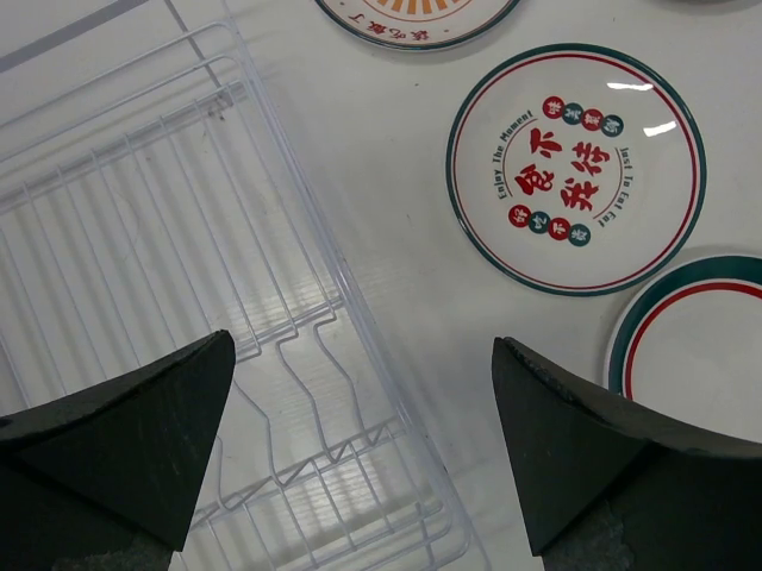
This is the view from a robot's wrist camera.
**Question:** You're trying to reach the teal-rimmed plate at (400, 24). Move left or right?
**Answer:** right

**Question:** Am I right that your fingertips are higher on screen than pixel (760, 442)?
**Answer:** yes

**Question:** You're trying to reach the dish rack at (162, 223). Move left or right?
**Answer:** left

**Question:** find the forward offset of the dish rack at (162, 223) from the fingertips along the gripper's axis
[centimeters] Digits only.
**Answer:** 19.9

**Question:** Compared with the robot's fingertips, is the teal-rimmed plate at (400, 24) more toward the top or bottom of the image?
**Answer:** top

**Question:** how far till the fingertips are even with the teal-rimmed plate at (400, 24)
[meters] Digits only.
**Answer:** 0.335

